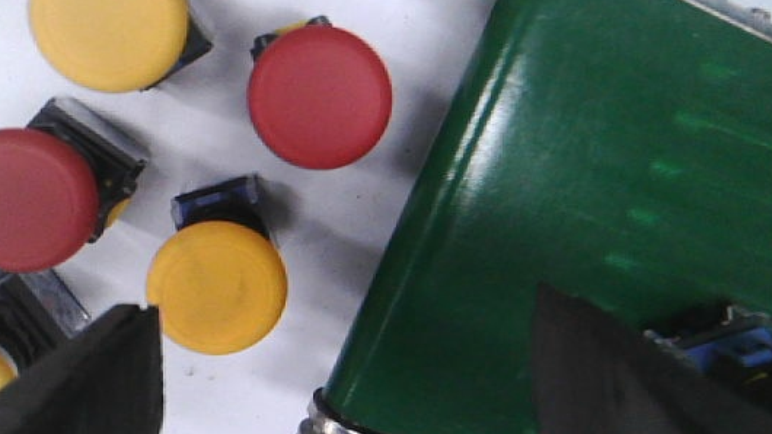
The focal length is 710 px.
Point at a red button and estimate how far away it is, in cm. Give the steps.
Pixel: (321, 83)
Edge pixels: (248, 97), (391, 97)
Size in pixels = 391 - 248 = 143 px
Real size ≈ 3.7 cm
Depth = focal length * real size / size in pixels = 710 * 3.7 / 143 = 18.4 cm
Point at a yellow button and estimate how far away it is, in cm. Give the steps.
Pixel: (107, 5)
Edge pixels: (29, 13), (187, 13)
Size in pixels = 187 - 29 = 158 px
Real size ≈ 3.7 cm
Depth = focal length * real size / size in pixels = 710 * 3.7 / 158 = 16.6 cm
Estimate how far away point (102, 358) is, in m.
0.095
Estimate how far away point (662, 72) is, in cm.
20.0
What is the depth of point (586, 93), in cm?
19.8
